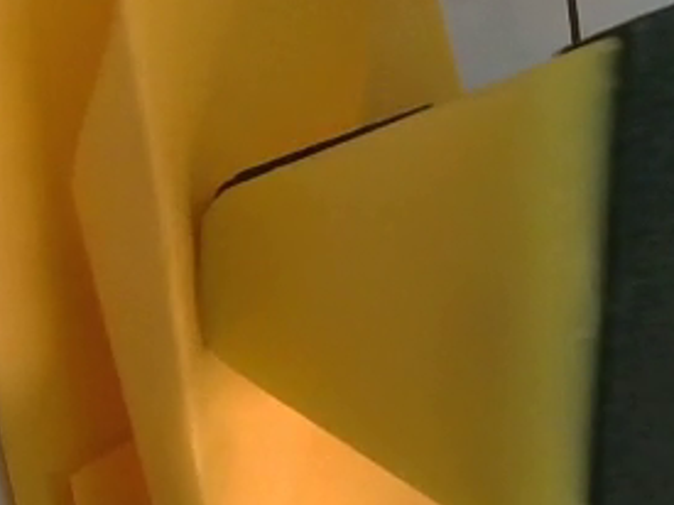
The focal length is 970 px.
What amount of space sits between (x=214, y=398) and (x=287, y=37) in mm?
46

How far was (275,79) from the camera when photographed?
0.11 metres

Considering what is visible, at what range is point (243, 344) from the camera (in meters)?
0.09

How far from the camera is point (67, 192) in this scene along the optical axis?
0.10 metres

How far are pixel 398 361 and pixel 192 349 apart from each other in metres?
0.03

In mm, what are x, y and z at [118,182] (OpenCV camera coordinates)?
(-21, -7, 90)

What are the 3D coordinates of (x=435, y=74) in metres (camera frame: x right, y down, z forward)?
(0.014, -0.027, 0.153)

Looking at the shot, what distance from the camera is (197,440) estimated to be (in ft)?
0.30

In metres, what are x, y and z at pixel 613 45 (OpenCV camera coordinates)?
(0.017, -0.013, 0.064)

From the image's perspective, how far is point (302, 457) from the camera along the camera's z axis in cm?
11.2

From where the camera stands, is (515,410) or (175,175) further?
(175,175)

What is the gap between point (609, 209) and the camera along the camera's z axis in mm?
64

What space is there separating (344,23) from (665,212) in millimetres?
76

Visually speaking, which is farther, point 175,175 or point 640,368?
point 175,175

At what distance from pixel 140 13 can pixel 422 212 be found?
0.124ft

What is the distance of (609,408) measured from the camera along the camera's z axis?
0.211 ft

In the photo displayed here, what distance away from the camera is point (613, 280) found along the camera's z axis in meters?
0.06

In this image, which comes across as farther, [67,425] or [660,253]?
[67,425]

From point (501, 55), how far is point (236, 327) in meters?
0.10

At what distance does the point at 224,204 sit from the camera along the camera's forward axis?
0.301 ft

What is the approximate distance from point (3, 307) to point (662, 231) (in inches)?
2.28
